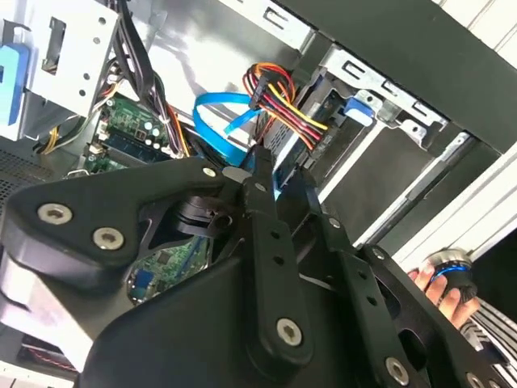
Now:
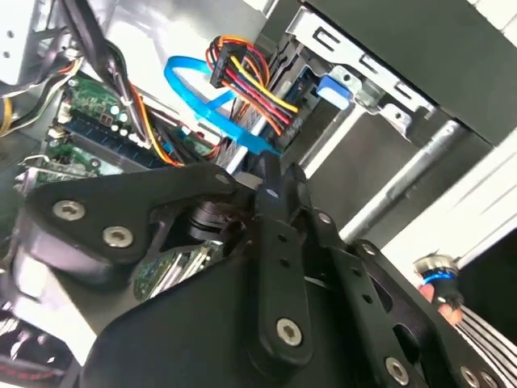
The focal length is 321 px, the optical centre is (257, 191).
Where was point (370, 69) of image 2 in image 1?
[390, 92]
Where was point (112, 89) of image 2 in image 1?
[151, 109]
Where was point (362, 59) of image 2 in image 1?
[383, 84]
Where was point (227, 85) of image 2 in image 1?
[263, 107]
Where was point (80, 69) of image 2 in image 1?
[117, 91]
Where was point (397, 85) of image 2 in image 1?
[414, 105]
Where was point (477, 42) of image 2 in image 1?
[482, 67]
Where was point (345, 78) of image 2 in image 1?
[368, 99]
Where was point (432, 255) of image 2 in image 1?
[445, 249]
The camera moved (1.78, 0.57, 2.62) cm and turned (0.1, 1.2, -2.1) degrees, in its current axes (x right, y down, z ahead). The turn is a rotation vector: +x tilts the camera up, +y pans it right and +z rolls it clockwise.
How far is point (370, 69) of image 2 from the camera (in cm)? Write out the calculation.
In image 1: (390, 92)
Lens distortion: small
Without the rotation = (390, 92) rotated by (-0.1, -1.2, 2.1) degrees = (386, 98)
Disparity in y = 98 - 69 = 29 px
Pixels from centre = 98 - 191 = -93 px
Depth = (focal length × move down - pixels from centre × move ahead) / disparity = (321 × 0.57 - (-93) × 2.62) / 29 = (182.97 - (-243.66)) / 29 = 426.63 / 29 = 14.7 cm
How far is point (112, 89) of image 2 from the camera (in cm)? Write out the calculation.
In image 1: (151, 109)
Lens distortion: small
Without the rotation = (151, 109) rotated by (-0.1, -1.2, 2.1) degrees = (147, 105)
Disparity in x = 147 - 112 = 35 px
Pixels from centre = 147 - 257 = -110 px
Depth = (focal length × move right - pixels from centre × move ahead) / disparity = (321 × 1.78 - (-110) × 2.62) / 35 = (571.38 - (-288.2)) / 35 = 859.58 / 35 = 24.6 cm
